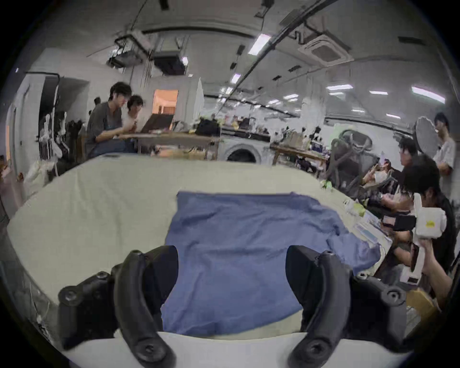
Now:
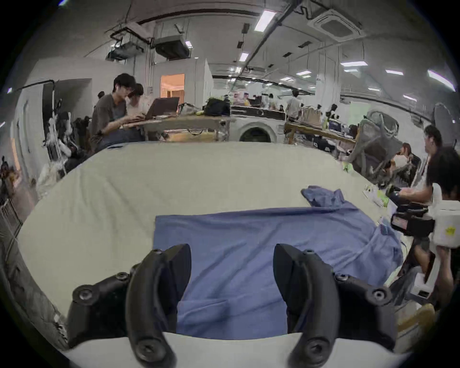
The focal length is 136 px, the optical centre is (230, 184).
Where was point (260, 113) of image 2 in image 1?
[248, 135]
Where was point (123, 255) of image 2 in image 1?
[128, 250]
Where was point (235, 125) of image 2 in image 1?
[224, 146]
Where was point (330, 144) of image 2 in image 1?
[312, 165]
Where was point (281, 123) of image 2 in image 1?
[266, 146]
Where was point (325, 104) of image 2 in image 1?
[310, 126]
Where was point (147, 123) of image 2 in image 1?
[143, 136]
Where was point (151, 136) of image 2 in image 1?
[143, 149]
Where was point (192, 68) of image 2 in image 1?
[186, 85]
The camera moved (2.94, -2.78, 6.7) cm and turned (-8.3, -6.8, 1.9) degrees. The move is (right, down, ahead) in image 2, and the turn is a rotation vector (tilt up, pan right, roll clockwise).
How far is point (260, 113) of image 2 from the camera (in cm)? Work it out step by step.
Same point in image 1: (248, 135)
Lens distortion: too large to triangulate
Depth ≈ 120.3 cm
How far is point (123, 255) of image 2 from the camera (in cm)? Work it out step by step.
Same point in image 1: (128, 250)
Lens distortion: too large to triangulate
Depth ≈ 19.6 cm
